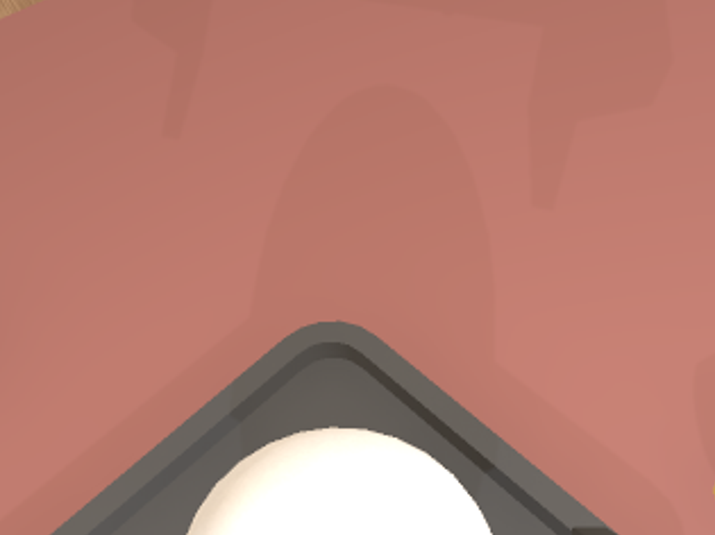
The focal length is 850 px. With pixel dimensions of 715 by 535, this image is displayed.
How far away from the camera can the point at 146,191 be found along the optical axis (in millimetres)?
292

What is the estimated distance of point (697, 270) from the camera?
25.9cm

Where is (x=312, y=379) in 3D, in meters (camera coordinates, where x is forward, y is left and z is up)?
(0.241, 0.013, -0.032)

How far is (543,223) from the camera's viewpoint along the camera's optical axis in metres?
0.273

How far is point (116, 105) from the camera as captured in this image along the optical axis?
1.048 feet

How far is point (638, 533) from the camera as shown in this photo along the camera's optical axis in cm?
21.4

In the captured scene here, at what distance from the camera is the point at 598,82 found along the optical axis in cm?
30.8

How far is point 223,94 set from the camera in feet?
1.046

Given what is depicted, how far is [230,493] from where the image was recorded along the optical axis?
6.36 inches

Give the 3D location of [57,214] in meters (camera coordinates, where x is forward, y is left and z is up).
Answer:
(0.289, 0.104, 0.019)

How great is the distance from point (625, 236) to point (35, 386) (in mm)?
184

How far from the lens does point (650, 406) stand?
23.4cm

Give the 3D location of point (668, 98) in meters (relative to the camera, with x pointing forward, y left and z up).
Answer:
(0.301, -0.106, 0.058)
